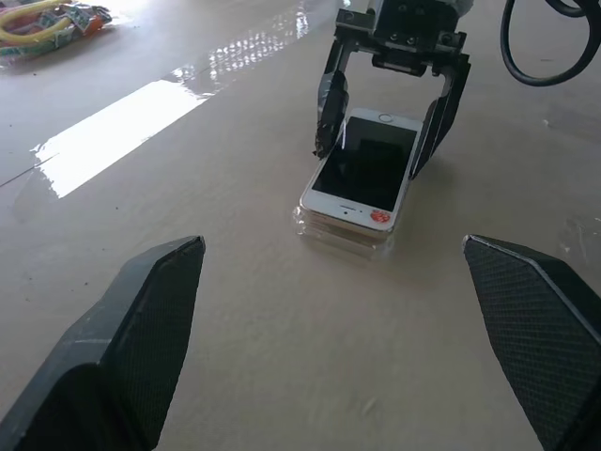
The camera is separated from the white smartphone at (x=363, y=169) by 23.2 cm.
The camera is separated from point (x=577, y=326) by 6.2 cm.
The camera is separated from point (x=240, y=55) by 37.4 cm.
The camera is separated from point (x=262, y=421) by 14.1 cm.
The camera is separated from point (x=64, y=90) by 32.0 cm.
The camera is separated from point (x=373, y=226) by 20.2 cm.
